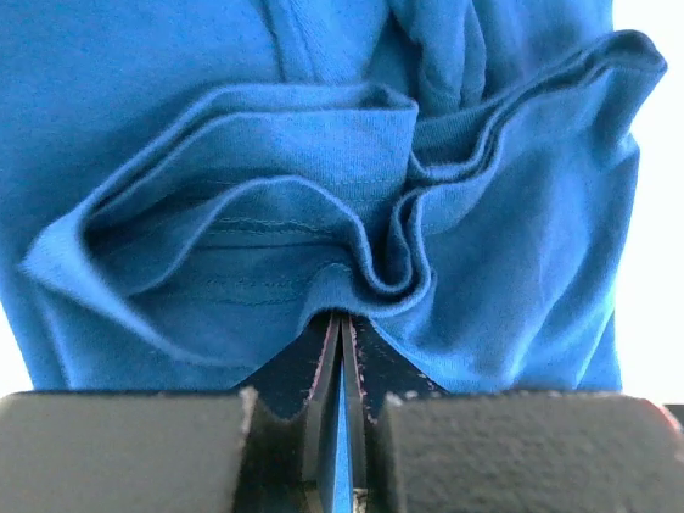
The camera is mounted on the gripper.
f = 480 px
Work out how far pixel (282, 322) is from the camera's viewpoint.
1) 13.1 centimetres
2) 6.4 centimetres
1
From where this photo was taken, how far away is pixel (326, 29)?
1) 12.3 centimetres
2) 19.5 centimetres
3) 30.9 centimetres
1
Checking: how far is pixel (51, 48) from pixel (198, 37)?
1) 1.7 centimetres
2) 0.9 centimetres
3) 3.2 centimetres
3
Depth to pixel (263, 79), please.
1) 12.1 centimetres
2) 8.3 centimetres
1
